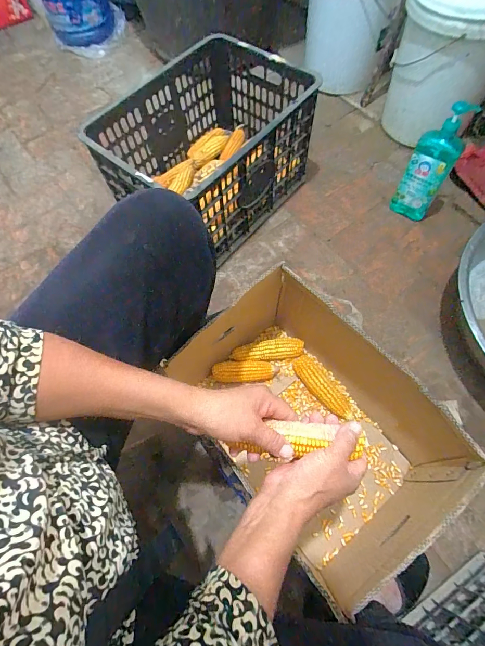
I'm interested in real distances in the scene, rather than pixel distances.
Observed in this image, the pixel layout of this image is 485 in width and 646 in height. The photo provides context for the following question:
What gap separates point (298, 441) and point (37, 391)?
0.260 metres

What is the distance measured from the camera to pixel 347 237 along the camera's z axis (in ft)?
3.158

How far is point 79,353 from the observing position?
322 mm

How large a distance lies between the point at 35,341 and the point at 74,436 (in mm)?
110

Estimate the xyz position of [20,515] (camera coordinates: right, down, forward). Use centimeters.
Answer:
(-15.4, 13.4, 22.6)

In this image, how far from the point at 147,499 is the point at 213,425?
18.06 inches

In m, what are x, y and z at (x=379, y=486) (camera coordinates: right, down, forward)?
(0.273, 0.326, 0.654)

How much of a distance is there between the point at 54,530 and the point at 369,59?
1598mm

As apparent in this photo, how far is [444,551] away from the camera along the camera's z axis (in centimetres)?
61.4

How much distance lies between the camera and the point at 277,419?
37.7cm

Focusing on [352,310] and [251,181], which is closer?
[352,310]

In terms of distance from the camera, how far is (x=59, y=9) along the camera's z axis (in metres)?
1.400

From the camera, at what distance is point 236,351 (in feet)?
2.463

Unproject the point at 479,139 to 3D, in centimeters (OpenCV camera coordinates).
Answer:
(78.2, -60.5, 112.1)

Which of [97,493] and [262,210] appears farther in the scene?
[262,210]

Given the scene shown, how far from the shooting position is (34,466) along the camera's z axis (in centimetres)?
26.3

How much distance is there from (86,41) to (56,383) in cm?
186.6

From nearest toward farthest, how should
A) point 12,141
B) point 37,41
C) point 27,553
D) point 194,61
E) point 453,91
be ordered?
point 27,553 < point 194,61 < point 453,91 < point 12,141 < point 37,41

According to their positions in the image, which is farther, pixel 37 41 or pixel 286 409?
pixel 37 41

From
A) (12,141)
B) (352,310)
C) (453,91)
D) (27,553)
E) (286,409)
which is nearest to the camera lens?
(27,553)

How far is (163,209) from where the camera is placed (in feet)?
1.183

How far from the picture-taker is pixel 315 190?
3.465 ft

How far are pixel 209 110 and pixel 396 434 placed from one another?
1.060 meters
